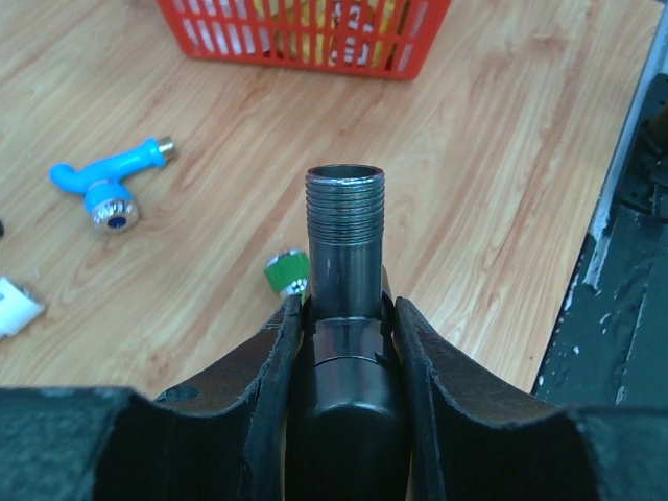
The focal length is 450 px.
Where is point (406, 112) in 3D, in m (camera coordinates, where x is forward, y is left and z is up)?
(0.478, -0.077, 0.147)

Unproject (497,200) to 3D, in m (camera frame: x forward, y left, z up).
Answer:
(0.437, -0.161, 0.049)

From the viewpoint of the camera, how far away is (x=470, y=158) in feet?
1.498

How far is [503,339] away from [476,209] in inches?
5.03

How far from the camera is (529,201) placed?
43.8cm

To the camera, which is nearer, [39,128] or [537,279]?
[537,279]

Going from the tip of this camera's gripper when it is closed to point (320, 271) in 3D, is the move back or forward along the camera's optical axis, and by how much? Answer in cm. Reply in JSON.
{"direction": "back", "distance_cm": 3.6}

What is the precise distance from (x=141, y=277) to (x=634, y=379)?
1.394ft

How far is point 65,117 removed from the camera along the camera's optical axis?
1.497 feet

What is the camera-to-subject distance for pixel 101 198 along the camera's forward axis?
378mm

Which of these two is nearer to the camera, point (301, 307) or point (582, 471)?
point (582, 471)

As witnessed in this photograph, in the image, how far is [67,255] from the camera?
0.395 metres

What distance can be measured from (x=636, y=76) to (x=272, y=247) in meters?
0.474

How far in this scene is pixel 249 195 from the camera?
428 mm

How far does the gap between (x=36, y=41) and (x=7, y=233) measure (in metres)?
0.233

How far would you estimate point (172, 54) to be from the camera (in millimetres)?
497

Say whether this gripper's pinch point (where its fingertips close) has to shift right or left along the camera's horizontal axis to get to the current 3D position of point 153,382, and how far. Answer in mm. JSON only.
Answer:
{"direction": "left", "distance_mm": 145}

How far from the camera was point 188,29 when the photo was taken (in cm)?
45.4

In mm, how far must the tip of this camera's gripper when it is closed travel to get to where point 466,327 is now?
261

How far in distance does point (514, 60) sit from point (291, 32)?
264 millimetres

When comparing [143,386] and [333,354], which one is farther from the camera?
[143,386]

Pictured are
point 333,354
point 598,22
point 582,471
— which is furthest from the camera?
point 598,22

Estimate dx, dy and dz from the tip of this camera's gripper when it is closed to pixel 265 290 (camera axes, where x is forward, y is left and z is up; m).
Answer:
(0.240, 0.063, -0.016)

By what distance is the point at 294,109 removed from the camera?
47.2 cm

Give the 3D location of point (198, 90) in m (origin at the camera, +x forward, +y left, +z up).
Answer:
(0.478, 0.141, 0.167)

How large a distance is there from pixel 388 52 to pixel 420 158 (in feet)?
0.361

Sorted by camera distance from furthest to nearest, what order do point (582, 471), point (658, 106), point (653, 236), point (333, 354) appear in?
point (658, 106), point (653, 236), point (333, 354), point (582, 471)
